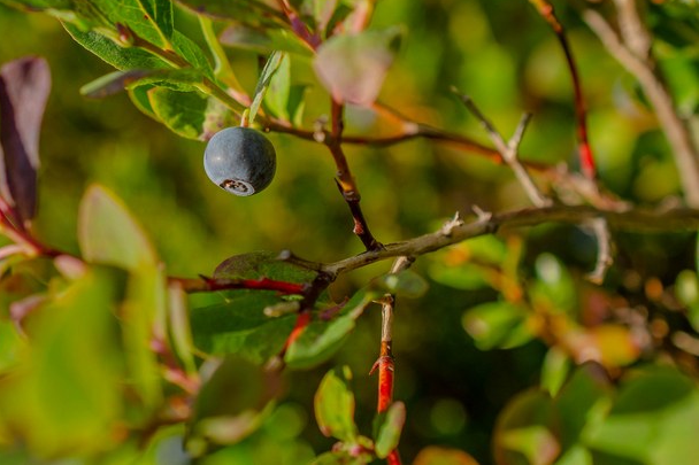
How far is the purple leaf at (21,129) located from the blueberry at (240,161)?
=> 3.4 cm
Give me the range from the camera to the blueberry at (240,161).
=> 12.9 cm
what depth is the berry stem at (566,46) at
=> 15.8 cm
Could you estimate how far the purple leaf at (21,129) is from the camera?
=> 15.0 cm
